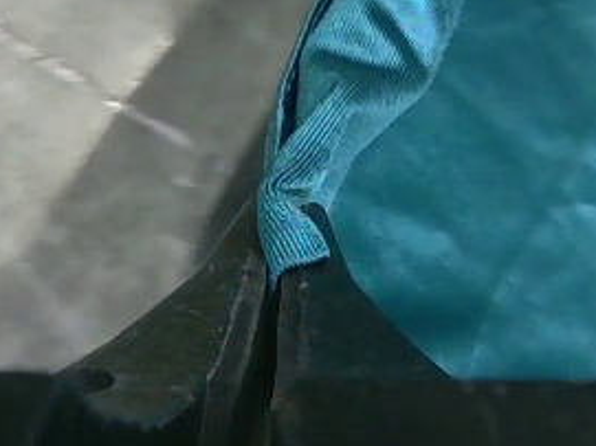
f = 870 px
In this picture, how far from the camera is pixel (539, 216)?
The depth is 0.246 m.
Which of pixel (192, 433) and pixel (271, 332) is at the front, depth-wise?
Pixel (192, 433) is closest.
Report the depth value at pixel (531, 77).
Pixel (531, 77) sits about 0.245 m away.
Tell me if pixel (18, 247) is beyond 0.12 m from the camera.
yes
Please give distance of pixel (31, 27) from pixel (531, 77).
That's roughly 0.138 m.
